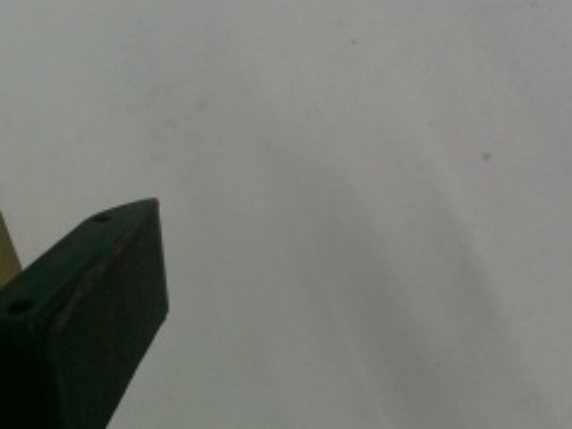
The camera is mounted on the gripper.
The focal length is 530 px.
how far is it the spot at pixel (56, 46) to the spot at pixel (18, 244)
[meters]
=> around 0.074 m
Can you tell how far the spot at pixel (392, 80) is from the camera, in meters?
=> around 0.174 m
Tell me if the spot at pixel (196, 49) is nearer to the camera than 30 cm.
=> yes
